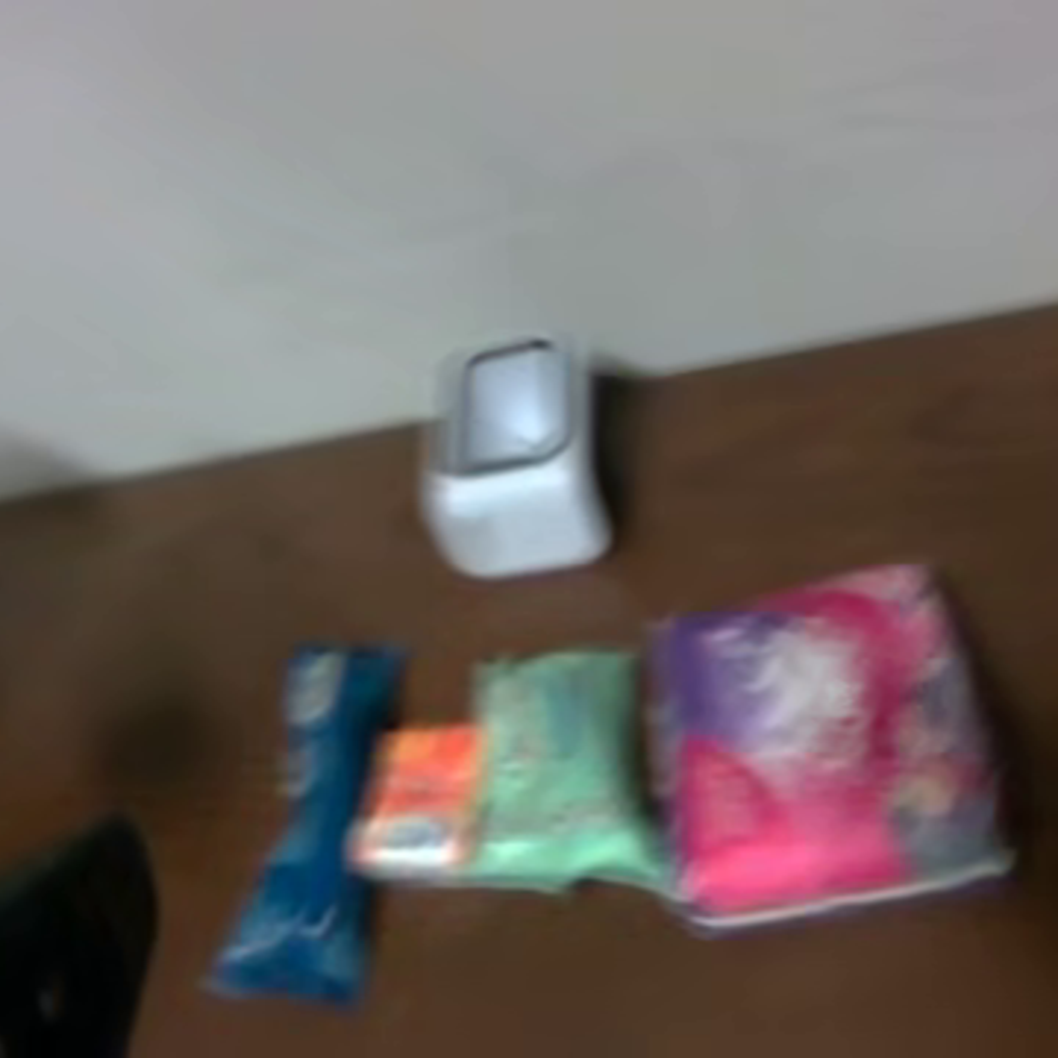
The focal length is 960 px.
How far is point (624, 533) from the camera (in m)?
0.553
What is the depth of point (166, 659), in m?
0.606
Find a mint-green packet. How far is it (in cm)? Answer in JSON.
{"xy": [568, 833], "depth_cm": 39.4}
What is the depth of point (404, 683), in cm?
52.5
